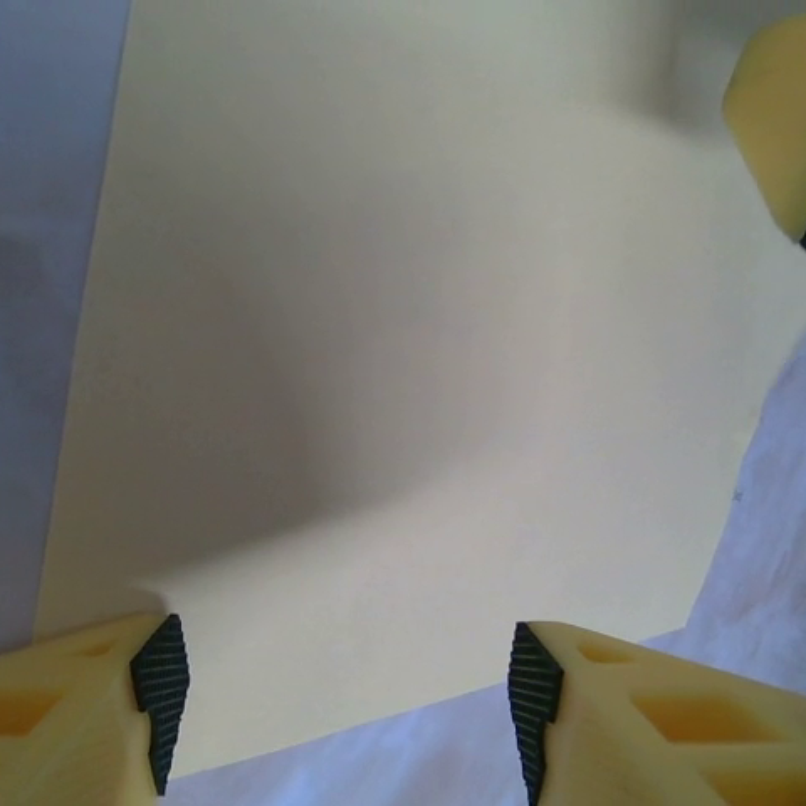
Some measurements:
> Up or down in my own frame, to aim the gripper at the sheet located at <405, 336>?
up
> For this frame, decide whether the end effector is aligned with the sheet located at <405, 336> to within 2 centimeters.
no
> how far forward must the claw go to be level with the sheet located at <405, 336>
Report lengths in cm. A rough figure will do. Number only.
3
